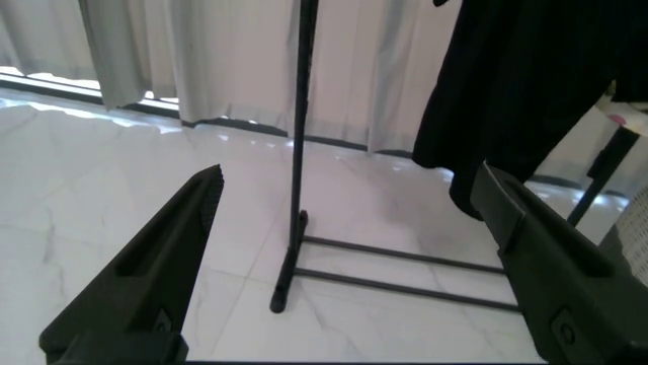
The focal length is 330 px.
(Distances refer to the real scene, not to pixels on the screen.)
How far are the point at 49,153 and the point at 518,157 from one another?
1.68 meters

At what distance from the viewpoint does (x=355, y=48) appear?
1450mm

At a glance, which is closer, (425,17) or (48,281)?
(48,281)

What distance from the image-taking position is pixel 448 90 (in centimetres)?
75.4

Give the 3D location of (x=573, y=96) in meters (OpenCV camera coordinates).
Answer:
(0.451, -0.158, 0.582)

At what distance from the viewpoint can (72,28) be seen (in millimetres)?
1607

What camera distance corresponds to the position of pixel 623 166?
1.48 m

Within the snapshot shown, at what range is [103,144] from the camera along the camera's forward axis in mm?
1435

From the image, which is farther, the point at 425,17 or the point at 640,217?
the point at 425,17

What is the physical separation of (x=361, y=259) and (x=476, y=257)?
1.322 ft

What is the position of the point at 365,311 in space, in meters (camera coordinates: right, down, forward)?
(0.117, 0.348, 0.895)

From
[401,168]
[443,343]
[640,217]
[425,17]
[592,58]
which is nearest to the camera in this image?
[592,58]

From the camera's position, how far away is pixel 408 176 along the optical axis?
1.50m

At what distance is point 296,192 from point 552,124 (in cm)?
59.3

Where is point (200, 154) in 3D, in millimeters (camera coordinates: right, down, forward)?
(-544, -135, 1466)

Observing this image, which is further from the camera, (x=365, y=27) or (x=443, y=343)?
(x=365, y=27)

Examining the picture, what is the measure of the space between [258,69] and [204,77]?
0.28 metres

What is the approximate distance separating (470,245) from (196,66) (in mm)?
1411

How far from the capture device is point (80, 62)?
1688 mm

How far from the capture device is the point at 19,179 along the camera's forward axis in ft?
3.86

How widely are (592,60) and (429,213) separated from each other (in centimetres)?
82.7

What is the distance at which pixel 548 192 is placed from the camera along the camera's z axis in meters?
1.54

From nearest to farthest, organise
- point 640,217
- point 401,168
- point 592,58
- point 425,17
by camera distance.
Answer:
point 592,58 → point 640,217 → point 425,17 → point 401,168
